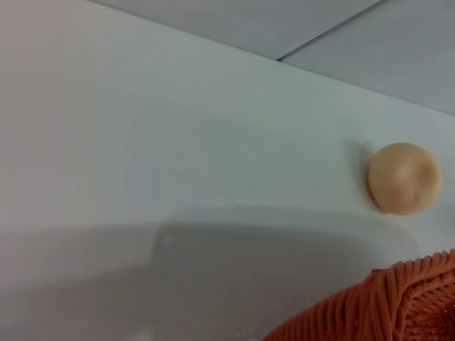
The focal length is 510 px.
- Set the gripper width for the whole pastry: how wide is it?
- Approximately 2.5 inches
